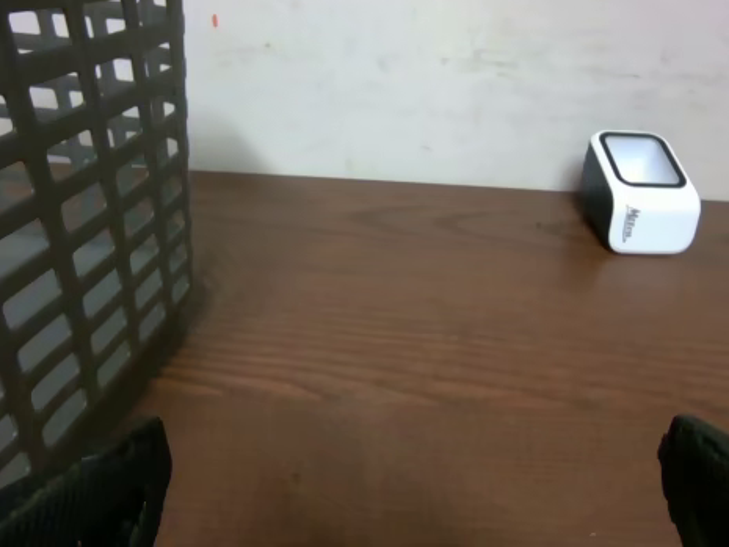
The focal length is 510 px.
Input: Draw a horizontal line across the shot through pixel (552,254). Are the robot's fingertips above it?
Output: No.
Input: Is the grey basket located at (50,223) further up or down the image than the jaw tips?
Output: Up.
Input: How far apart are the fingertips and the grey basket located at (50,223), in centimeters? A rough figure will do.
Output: Roughly 18 cm.
